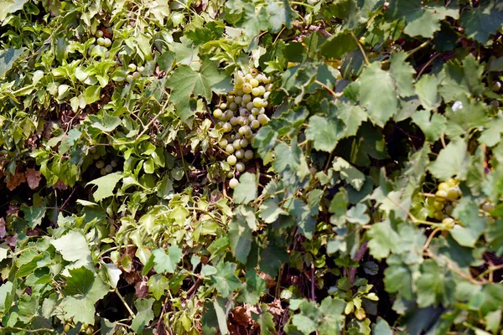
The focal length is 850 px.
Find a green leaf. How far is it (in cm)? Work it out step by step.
Location: (378, 95)
Endpoints: (371, 64), (383, 125)
Span in the image = sqrt((383 - 371)^2 + (125 - 64)^2) = 62 px
Actual span: about 8.6 cm
Distance = focal length * actual span / span in the image = 850 * 8.6 / 62 = 117.9 cm
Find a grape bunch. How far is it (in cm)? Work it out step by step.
Location: (242, 119)
Endpoints: (229, 186), (254, 69)
Span in the image = sqrt((254 - 229)^2 + (186 - 69)^2) = 120 px
Actual span: about 20.5 cm
Distance = focal length * actual span / span in the image = 850 * 20.5 / 120 = 145.2 cm
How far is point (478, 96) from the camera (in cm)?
116.6
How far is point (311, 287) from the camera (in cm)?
132.6
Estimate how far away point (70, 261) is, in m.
1.45
